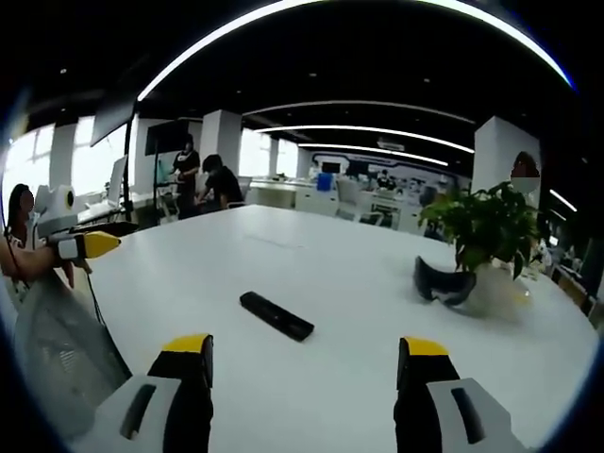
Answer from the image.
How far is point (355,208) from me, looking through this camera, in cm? 215 centimetres
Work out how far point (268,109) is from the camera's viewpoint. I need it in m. 3.39 metres
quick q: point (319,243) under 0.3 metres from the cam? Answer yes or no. No
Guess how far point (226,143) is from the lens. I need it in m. 3.57 metres
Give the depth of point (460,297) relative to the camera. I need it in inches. 13 inches
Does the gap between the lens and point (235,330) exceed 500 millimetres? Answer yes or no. No
